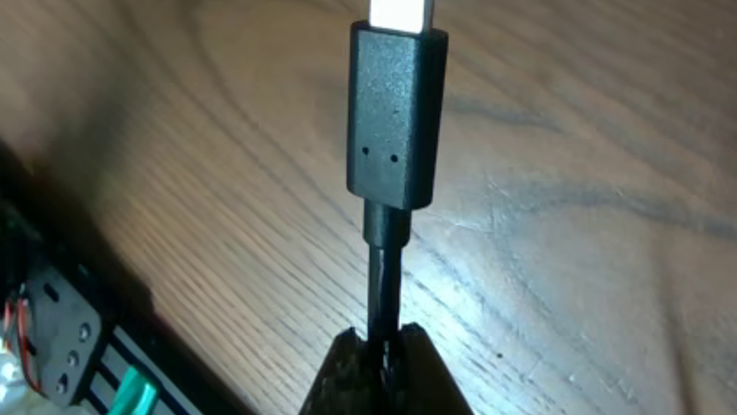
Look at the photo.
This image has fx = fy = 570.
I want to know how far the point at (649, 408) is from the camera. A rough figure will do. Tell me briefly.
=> Around 21 cm.
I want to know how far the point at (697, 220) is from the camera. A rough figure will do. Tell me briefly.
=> Around 20 cm.
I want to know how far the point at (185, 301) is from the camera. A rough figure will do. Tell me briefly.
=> Around 31 cm.
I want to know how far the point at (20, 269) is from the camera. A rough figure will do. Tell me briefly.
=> Around 33 cm.
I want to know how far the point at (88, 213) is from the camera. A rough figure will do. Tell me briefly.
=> Around 35 cm.
